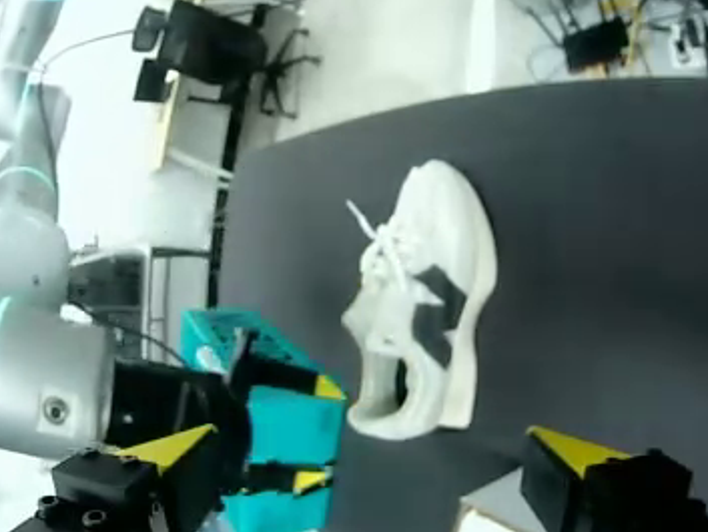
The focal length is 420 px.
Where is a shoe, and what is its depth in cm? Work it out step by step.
Location: (428, 263)
Endpoints: (411, 436), (426, 163)
Size in the image = sqrt((426 - 411)^2 + (436 - 163)^2) = 273 px
Physical size ≈ 27.3 cm
Depth = focal length * physical size / size in the image = 420 * 27.3 / 273 = 42.0 cm
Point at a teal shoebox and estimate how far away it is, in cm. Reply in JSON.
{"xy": [295, 424], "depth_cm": 56.2}
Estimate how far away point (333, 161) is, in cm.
67.1
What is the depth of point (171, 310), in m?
3.104
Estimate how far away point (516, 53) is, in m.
1.256
